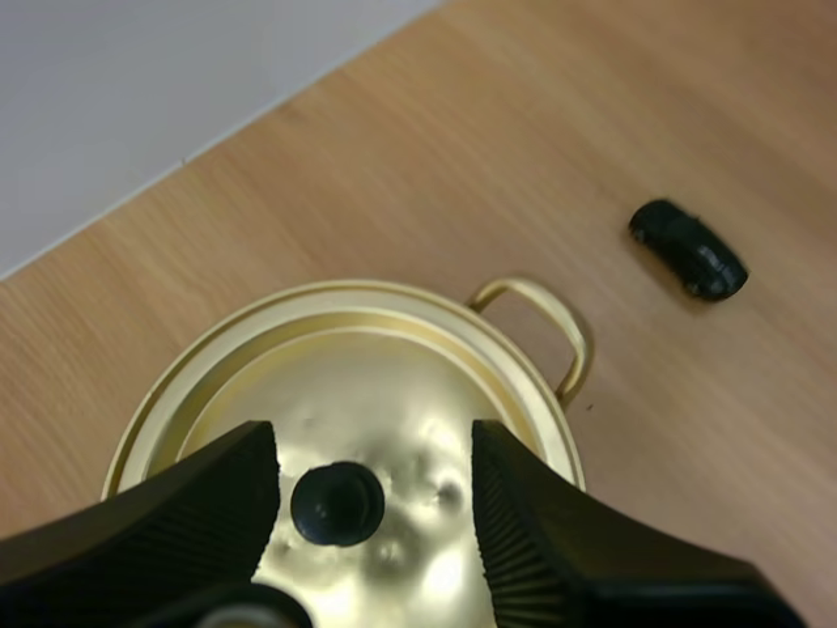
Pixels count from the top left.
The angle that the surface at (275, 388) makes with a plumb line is 84 deg.
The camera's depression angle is 70 deg.
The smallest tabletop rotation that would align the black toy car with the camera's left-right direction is 54 deg.
